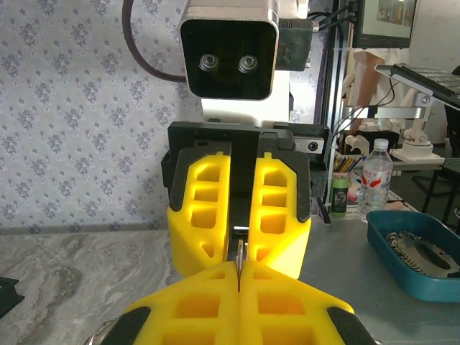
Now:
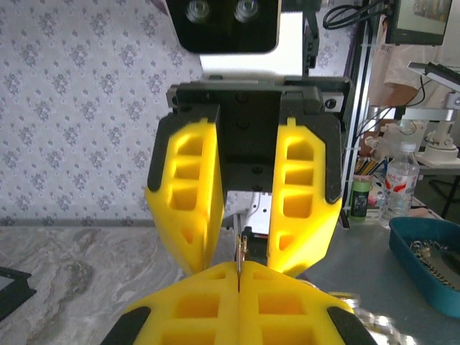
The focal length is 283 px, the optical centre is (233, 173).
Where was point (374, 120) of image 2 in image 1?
[348, 119]
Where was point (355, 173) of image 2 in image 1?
[334, 171]
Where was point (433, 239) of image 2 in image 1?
[407, 230]
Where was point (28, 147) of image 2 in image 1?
[12, 156]
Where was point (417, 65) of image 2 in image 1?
[384, 67]
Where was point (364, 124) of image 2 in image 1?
[339, 124]
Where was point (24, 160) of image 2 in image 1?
[8, 169]
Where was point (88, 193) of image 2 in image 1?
[74, 200]
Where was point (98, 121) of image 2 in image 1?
[82, 128]
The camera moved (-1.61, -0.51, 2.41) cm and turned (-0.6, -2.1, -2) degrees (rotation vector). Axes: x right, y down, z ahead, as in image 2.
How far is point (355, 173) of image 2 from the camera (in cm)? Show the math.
In image 1: (334, 171)
Lens distortion: small
Corrected for the turn = (334, 171) rotated by (0.6, 2.1, 2) degrees = (346, 172)
Parallax in x = 346 - 355 = -9 px, too small to triangulate
Depth by eye ≈ 78.0 cm
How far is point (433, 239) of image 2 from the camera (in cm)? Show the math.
In image 1: (407, 230)
Lens distortion: small
Corrected for the turn = (407, 230) rotated by (0.6, 2.1, 2) degrees = (419, 235)
Parallax in x = 419 - 433 = -14 px
Pixels from centre = 419 - 233 = 186 px
Depth = (focal length × move right - pixels from centre × move ahead) / parallax = (283 × (-1.61) - 186 × 2.41) / (-14) = (-455.63 - 448.26) / (-14) = -903.89 / (-14) = 64.6 cm
